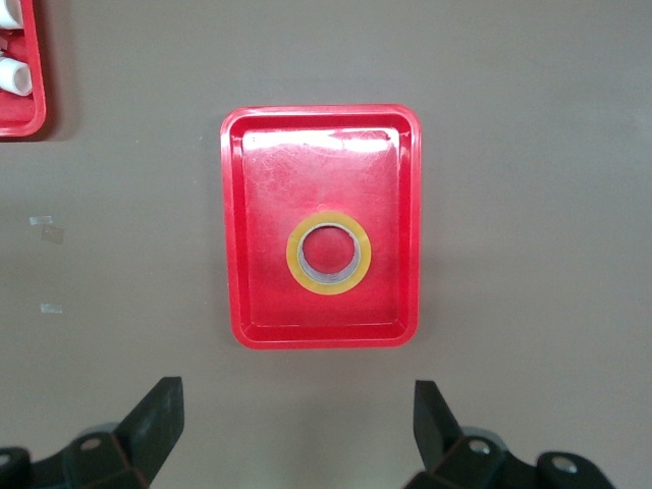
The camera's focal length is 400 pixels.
Distance from the claw tips to the tape at (x=327, y=284) is estimated at 36 centimetres.
